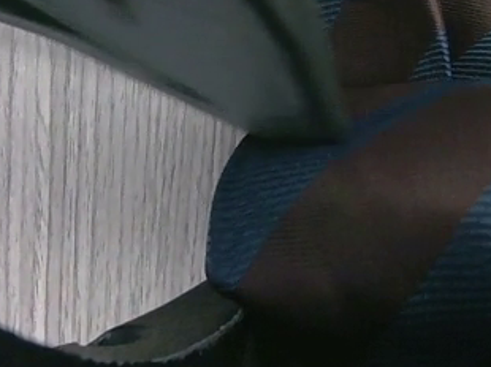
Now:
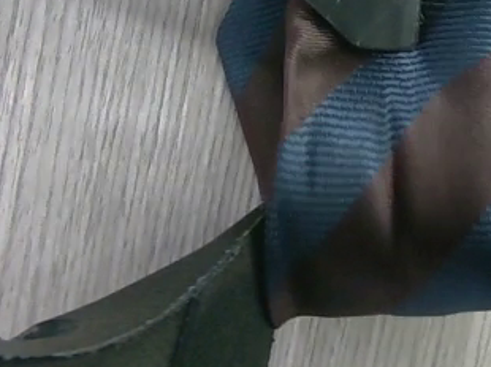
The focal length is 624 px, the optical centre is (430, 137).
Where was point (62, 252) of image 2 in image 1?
[138, 284]
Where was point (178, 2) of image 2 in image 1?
hidden
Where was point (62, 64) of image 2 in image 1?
[117, 111]
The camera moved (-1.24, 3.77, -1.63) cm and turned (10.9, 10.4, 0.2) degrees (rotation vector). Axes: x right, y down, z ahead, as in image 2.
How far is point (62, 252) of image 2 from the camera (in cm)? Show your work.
Same point in image 1: (138, 284)
Lens distortion: too large to triangulate
Estimated depth ≈ 14.7 cm
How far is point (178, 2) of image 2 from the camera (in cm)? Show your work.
Same point in image 1: hidden, so can't triangulate
Estimated depth ≈ 14.9 cm
